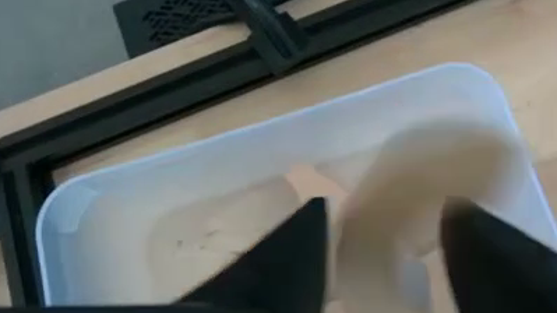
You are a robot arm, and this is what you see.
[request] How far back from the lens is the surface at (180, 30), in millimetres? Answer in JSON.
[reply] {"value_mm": 589}
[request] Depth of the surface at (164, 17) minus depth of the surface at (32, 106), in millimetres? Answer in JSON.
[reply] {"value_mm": 320}
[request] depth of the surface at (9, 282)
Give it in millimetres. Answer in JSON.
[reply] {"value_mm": 234}
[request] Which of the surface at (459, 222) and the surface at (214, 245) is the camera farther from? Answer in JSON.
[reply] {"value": "surface at (214, 245)"}
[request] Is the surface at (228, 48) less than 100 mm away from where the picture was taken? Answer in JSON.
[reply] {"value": false}
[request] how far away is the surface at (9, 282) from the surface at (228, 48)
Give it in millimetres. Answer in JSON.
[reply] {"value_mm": 155}
